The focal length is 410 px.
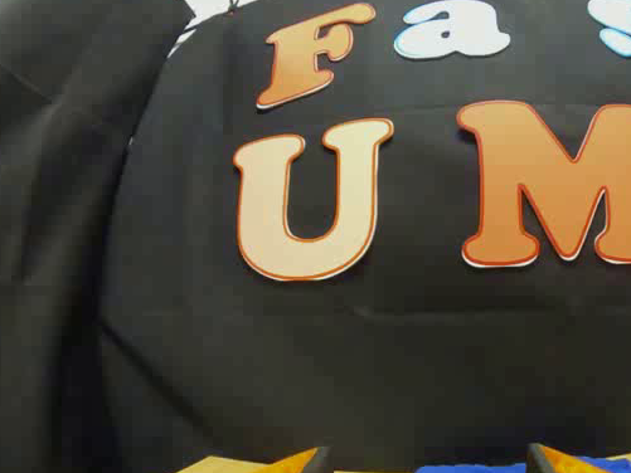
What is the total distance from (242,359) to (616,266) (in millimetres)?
618

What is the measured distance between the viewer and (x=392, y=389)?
548 mm

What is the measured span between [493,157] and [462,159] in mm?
47

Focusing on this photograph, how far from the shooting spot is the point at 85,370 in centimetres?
67.1

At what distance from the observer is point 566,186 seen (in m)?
0.522

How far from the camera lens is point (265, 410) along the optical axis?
1.964 ft

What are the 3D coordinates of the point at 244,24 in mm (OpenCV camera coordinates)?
(-216, -602, 881)

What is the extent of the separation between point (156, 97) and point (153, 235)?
40.6 cm

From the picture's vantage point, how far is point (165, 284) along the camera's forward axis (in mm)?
691

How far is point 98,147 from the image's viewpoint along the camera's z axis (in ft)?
2.612

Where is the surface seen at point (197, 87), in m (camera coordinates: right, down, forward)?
(-0.288, -0.384, 0.842)

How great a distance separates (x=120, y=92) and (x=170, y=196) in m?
0.398

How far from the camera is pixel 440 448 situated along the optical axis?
0.514m

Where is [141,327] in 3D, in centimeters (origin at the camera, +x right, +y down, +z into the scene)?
(-33.3, 17.5, 68.8)

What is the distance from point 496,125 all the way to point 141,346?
0.749 meters

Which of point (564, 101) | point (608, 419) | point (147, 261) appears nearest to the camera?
point (608, 419)

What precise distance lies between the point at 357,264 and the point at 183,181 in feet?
1.288

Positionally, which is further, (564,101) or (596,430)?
(564,101)

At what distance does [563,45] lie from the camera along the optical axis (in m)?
0.576

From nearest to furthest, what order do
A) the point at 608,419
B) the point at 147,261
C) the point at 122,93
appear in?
the point at 608,419 < the point at 147,261 < the point at 122,93

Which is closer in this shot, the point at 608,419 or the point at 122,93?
the point at 608,419

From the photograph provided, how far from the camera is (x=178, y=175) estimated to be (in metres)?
0.755

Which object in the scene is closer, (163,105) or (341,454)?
(341,454)
